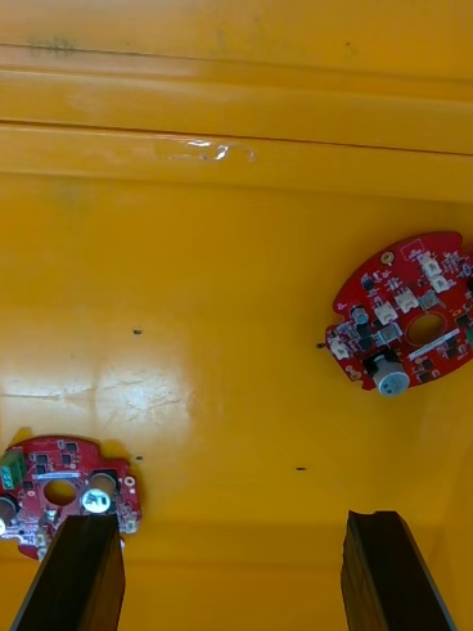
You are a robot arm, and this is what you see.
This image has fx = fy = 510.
Operator: Estimate the real-world distance between the yellow bin at 198,278 and point 260,31.
Options: 2 in | 9 in | 4 in | 20 in
Robot: 4 in
Operator: Given 15 in, is the yellow bin at 198,278 nearer the camera than that?
Options: Yes | No
Robot: Yes
Operator: Point 399,230 or point 179,27: which one is farther away from the camera?
Options: point 179,27 | point 399,230
Robot: point 399,230
Operator: Quick check: how far is point 179,27 from point 66,76?
Options: 3 in | 1 in
Robot: 3 in
